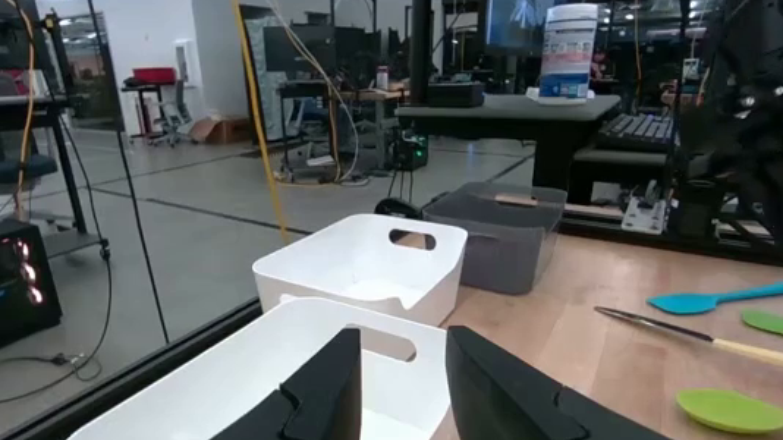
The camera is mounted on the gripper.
Quick check: fingertips to the pale-handled knife, along the approach axis, how far?
1: 243 mm 2: 99 mm 3: 155 mm 4: 381 mm
1: 243 mm
Quick check: fingertips to the white plastic tray near (178,414), along the approach axis, how far?
1: 270 mm 2: 125 mm
2: 125 mm
Quick check: fingertips to the green spoon near (735,414), along the approach axis, how far?
1: 174 mm 2: 113 mm
1: 174 mm
From the wrist camera, does the green spoon near (735,414) show up left or right of the gripper?
1: left 2: right
2: right
to reach the pale-handled knife do the jaws go right?
1: Yes 2: No
1: Yes
What translation, sideways and vertical only, points the jaws at the white plastic tray near (178,414)?
1: right: 112 mm and up: 119 mm 2: right: 112 mm and down: 119 mm 3: left: 112 mm and up: 119 mm 4: left: 112 mm and down: 119 mm
4: left: 112 mm and down: 119 mm
